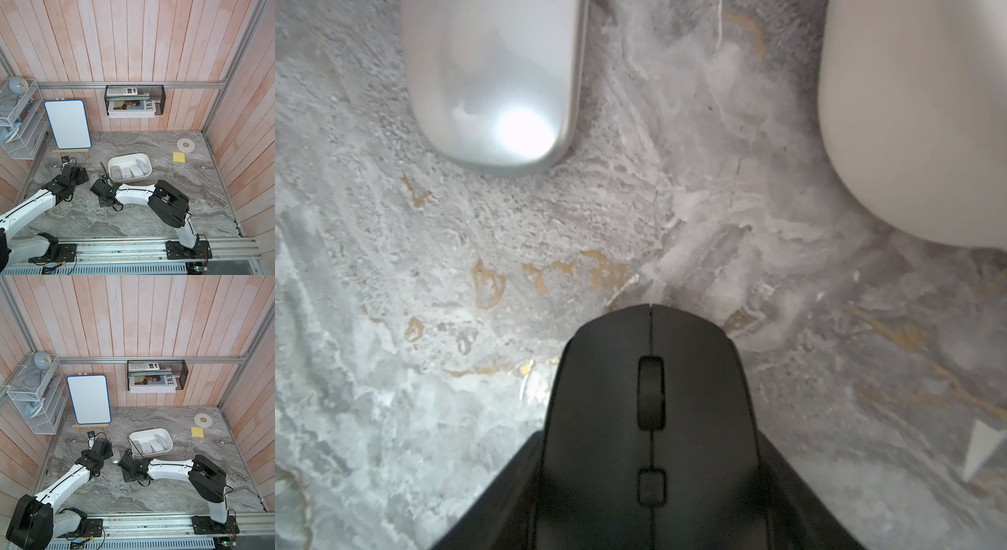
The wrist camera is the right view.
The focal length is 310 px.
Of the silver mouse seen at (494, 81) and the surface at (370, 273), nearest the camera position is the silver mouse seen at (494, 81).
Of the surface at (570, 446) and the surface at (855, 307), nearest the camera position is the surface at (570, 446).
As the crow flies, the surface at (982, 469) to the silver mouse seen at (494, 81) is 188 millimetres.
